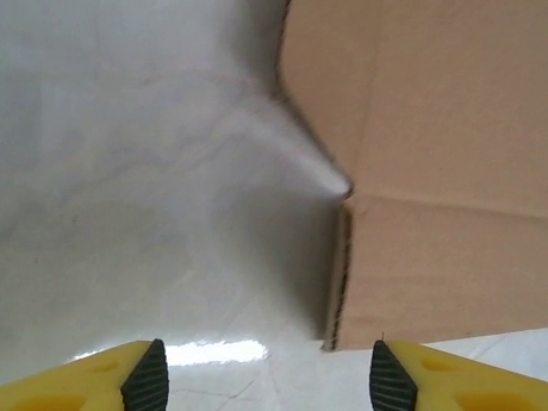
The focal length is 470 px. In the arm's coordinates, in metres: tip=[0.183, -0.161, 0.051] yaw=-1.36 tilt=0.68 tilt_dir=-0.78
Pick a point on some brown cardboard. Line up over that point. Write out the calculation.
Brown cardboard: at (468, 43)
Spot straight below the gripper: (195, 315)
Error right in the image ~ 0.107 m
Error up in the image ~ 0.078 m
Image right, in the arm's axes = (cos(yaw), sin(yaw)) = (cos(-1.36), sin(-1.36)) = (0.209, -0.978)
Image up, in the arm's axes = (-sin(yaw), cos(yaw)) = (0.978, 0.209)
Move = error right * image right + error up * image up = 0.107 * (0.209, -0.978) + 0.078 * (0.978, 0.209) = (0.099, -0.088) m
Goal = tip + move = (0.183, -0.161) + (0.099, -0.088) = (0.282, -0.249) m
Distance to move = sqrt(0.099**2 + (-0.088)**2) = 0.132 m
Already lined up (within 0.02 m)? 0.132 >= 0.02, so no
